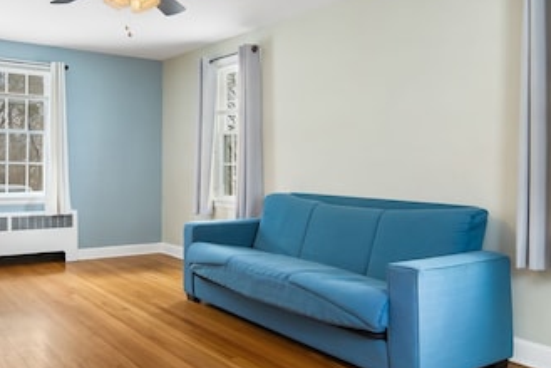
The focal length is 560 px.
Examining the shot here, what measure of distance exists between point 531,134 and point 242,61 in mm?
3002

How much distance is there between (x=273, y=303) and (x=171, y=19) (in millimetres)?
2941

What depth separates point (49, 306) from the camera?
4.36 meters

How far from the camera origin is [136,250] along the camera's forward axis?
23.0 feet

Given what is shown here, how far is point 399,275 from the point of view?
2.88 metres

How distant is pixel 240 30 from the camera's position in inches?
222

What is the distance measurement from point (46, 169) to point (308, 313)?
4.22 m

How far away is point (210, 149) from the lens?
605 cm

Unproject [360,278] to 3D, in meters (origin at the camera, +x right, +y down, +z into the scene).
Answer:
(0.51, 0.57, 3.40)

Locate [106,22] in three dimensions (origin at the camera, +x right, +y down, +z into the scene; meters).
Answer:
(-1.62, -1.55, 5.21)

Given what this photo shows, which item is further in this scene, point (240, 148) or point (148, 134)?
point (148, 134)

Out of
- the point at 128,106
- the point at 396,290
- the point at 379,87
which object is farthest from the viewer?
the point at 128,106

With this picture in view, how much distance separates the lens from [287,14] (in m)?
5.04

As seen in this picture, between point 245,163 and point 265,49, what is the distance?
1.13 meters

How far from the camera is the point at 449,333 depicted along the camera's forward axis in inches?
116

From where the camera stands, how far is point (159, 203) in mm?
7222

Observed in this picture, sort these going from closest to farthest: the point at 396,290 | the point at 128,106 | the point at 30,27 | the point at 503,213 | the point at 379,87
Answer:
the point at 396,290, the point at 503,213, the point at 379,87, the point at 30,27, the point at 128,106

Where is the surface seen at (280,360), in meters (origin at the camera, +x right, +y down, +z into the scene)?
(0.02, 1.05, 3.34)

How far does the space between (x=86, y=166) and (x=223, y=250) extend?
120 inches

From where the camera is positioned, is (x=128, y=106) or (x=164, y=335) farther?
(x=128, y=106)

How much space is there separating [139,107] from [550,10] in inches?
198

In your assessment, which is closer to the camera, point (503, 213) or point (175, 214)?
point (503, 213)

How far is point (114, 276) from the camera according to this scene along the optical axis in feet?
18.3
